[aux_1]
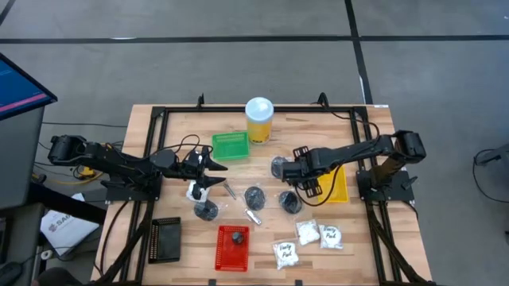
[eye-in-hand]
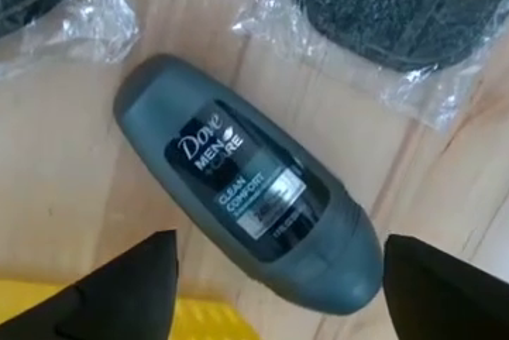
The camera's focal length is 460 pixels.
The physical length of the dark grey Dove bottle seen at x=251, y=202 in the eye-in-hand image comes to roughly 113 mm.
